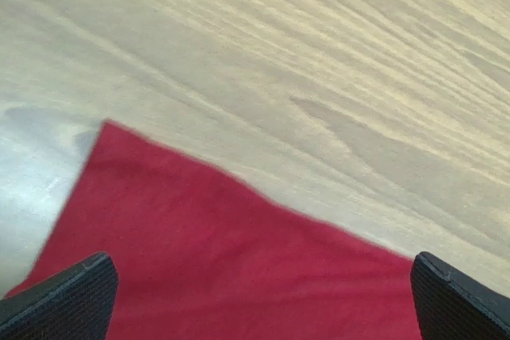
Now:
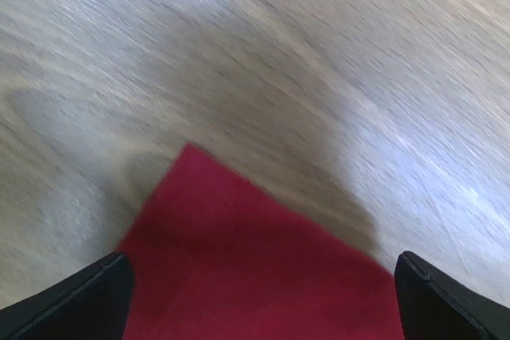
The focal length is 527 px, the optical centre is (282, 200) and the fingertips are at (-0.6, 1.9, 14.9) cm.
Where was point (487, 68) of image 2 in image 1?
[245, 68]
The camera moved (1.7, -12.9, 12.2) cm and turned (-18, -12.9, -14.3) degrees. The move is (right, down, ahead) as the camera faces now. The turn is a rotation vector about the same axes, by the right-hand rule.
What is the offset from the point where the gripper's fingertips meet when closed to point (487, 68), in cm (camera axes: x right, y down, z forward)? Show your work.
Match in image 1: (245, 68)
Lens distortion: small
With the camera's turn undone = (245, 68) rotated by (18, 12.9, 14.3) degrees = (430, -123)
Disparity in y = -123 - 68 = -191 px
Pixels from centre = -123 - 200 = -323 px
Depth = (focal length × move down - pixels from centre × move ahead) / disparity = (527 × (-12.9) - (-323) × 12.2) / (-191) = (-6798.3 - (-3940.6)) / (-191) = -2857.7 / (-191) = 15.0 cm
Right of the camera = (x - centre x) × depth / focal length = (487 - 282) × 15.0 / 527 = 5.8 cm
Down from the camera = (y - centre y) × depth / focal length = (68 - 200) × 15.0 / 527 = -3.8 cm
Offset = (right, down, depth) - fingertips = (5.8, -3.8, 15.0) - (-0.6, 1.9, 14.9) = (6.4, -5.7, 0.1) cm
If I closed now, would that point be between the fingertips? no
